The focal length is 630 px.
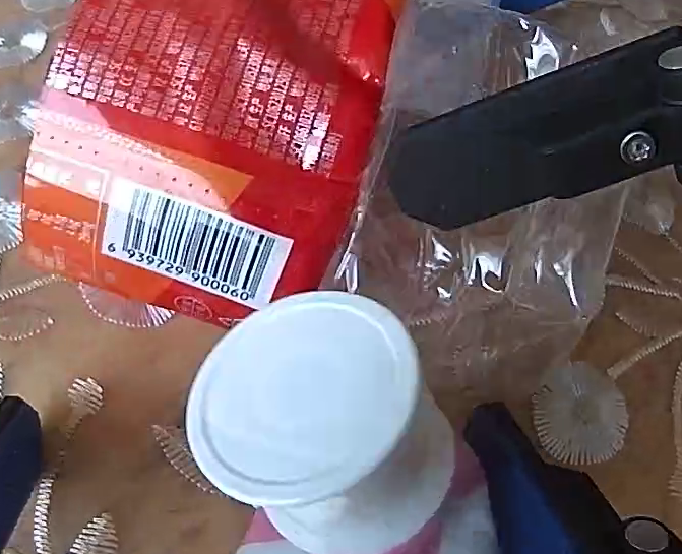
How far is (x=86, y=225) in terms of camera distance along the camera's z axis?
0.330 feet

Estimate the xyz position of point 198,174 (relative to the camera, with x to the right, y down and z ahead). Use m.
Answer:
(-0.022, -0.016, 0.097)

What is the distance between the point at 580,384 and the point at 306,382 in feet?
0.27

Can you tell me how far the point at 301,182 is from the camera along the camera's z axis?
0.10 m

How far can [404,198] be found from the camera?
0.10m

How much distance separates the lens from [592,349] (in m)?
0.14

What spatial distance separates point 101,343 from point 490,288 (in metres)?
0.09

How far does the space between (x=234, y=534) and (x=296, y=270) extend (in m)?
0.05

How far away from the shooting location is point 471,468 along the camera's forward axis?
10.3cm

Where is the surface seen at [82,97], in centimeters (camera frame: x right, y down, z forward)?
(-4.2, -2.9, 9.3)

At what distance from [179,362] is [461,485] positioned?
0.06 m

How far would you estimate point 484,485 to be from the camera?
10.3 centimetres

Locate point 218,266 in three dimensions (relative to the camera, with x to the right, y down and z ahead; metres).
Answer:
(-0.021, -0.002, 0.104)

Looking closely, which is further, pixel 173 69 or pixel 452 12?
pixel 452 12

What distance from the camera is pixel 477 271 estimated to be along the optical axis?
0.14m

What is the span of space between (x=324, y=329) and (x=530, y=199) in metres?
0.04

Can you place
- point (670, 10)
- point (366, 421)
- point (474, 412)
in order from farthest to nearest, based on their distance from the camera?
point (670, 10) → point (474, 412) → point (366, 421)

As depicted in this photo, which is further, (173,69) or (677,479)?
(677,479)

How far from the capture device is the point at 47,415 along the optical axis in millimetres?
113

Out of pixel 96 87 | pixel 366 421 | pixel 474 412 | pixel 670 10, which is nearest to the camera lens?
pixel 366 421

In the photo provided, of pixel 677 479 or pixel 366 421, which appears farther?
pixel 677 479

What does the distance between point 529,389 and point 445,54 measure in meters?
0.07

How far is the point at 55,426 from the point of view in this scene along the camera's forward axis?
11.2 cm
